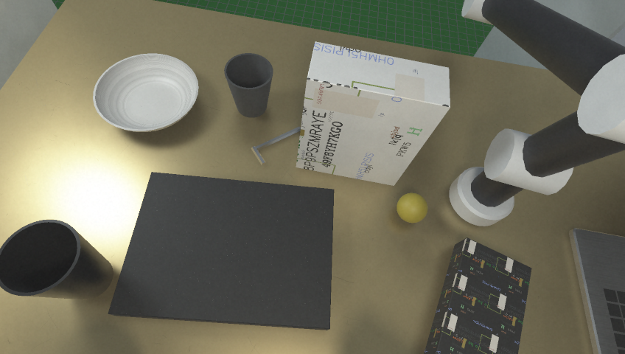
- From where the camera stands, is the box @ <368, 112> or the hex key @ <270, 142> closer?
- the box
- Tell me which of the bowl @ <146, 92> and the spot at pixel <175, 307> is more distant from the lens.
- the bowl @ <146, 92>
- Estimate how far from the lens the cup @ <249, 77> is.
- 21.7 inches
- The hex key @ <270, 142> from the bowl @ <146, 92>, distance?
- 8.7 inches
- Measure the straight-line distance from the spot at pixel <497, 215> to the box @ <368, 112>.
- 10.0 inches
- What's the depth of the spot at pixel <619, 123> in this frame?
- 10.1 inches
- Depth of the spot at pixel <497, 215> from the viewer?
- 19.2 inches
- distance from the spot at pixel <526, 192> to the cup @ <249, 77>?
- 18.9 inches
